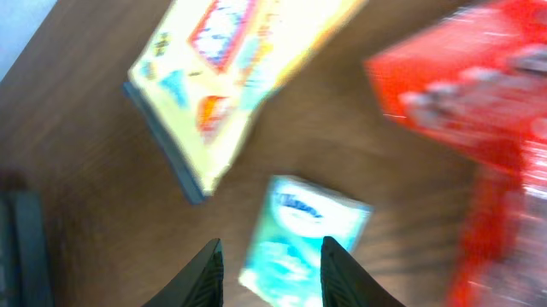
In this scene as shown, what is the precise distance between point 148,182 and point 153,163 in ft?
0.063

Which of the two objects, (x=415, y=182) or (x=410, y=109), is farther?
(x=415, y=182)

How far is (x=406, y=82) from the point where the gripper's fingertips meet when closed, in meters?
0.085

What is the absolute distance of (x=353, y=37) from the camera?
0.172 metres

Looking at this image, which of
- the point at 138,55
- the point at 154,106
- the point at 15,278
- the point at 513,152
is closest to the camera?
the point at 513,152

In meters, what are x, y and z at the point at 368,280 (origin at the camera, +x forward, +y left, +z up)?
(0.065, -0.022, -0.030)

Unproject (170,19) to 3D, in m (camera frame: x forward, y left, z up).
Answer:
(0.208, 0.078, 0.102)

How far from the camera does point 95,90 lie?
1.024 feet

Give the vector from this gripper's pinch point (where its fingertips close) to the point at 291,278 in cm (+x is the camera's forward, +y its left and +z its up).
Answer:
(6.4, -1.0, -3.8)

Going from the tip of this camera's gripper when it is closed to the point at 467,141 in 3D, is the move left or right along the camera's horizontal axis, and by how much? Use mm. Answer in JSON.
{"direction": "right", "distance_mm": 74}

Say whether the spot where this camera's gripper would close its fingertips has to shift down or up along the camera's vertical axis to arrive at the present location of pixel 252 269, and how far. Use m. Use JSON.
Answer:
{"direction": "down", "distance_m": 0.039}

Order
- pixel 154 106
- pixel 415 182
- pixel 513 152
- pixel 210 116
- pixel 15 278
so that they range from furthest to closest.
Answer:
pixel 15 278 → pixel 154 106 → pixel 210 116 → pixel 415 182 → pixel 513 152

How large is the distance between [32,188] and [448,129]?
0.492 metres

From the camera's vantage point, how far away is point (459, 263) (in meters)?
0.142

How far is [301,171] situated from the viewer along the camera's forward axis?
7.37 inches

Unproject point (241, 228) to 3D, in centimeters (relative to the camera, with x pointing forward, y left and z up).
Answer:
(21.0, 2.5, -5.6)

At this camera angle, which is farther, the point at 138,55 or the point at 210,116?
the point at 138,55

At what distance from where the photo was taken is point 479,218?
135mm

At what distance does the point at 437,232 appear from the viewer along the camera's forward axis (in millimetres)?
147

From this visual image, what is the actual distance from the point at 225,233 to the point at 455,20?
0.192 metres

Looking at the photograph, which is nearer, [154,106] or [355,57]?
[355,57]

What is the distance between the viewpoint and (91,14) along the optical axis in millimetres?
322

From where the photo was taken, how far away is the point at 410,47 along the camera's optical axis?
10.7cm

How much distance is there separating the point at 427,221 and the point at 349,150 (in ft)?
0.189

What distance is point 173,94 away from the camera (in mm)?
217

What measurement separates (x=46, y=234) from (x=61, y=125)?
0.144m

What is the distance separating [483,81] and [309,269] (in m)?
0.119
